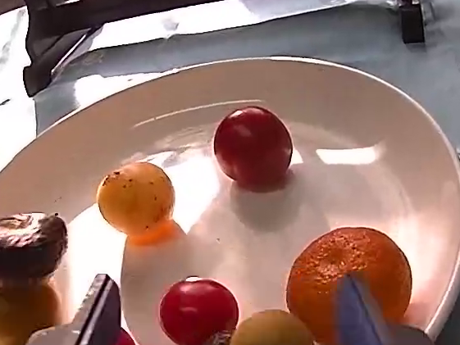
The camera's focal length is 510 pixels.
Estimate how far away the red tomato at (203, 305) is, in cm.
19.9
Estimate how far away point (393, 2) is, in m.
0.42
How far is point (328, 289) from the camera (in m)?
0.17
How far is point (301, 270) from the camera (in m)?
0.18
